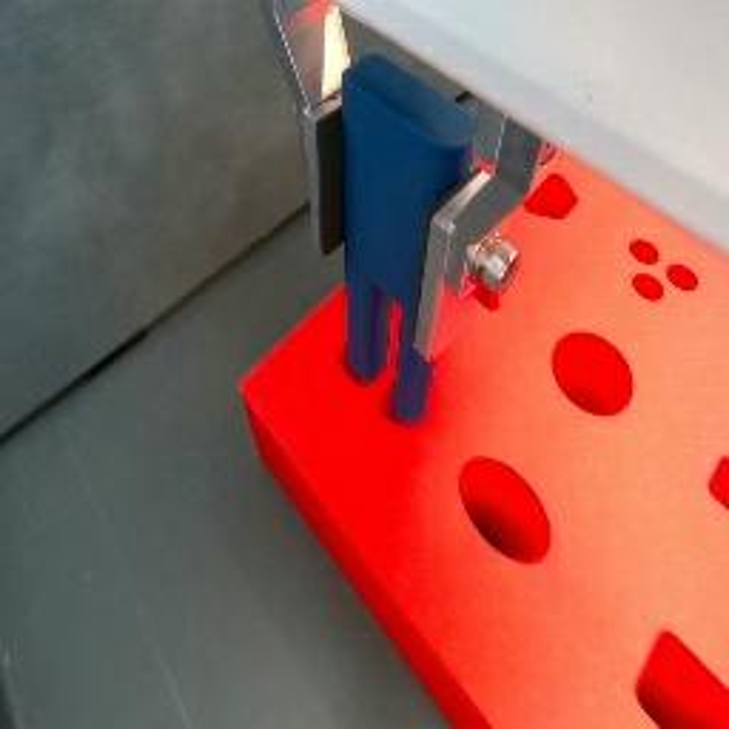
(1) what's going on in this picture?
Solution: a metal gripper is holding a blue two-pronged piece upright at the corner of a red board with variously shaped holes, on a grey surface.
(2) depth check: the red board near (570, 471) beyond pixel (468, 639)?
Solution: yes
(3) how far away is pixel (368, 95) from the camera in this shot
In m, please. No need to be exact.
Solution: 0.11m
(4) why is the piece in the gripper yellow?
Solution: it's not yellow, it's blue
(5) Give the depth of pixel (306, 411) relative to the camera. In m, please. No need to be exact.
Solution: 0.19m
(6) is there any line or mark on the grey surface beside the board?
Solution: yes, a thin, faint light line runs along it.
